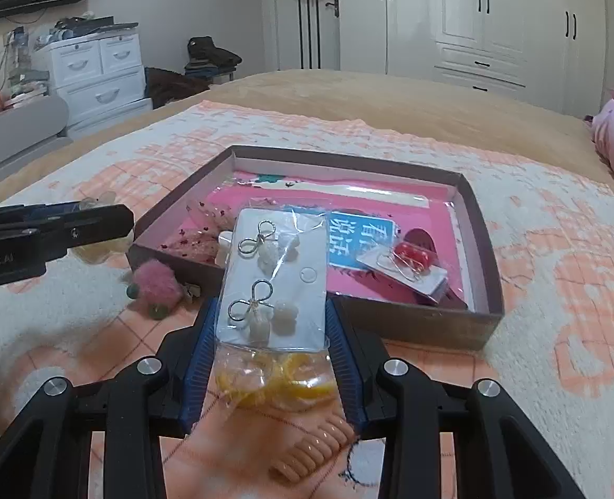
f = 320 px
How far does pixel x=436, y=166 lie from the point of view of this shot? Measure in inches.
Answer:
17.4
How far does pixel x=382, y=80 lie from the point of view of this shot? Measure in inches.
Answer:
50.5
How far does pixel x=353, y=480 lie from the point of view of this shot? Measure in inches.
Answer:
5.3
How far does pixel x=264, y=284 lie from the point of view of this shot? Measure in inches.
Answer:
4.7
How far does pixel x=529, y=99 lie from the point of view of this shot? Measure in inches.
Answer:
76.0
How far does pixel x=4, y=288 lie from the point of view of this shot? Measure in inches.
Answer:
8.6
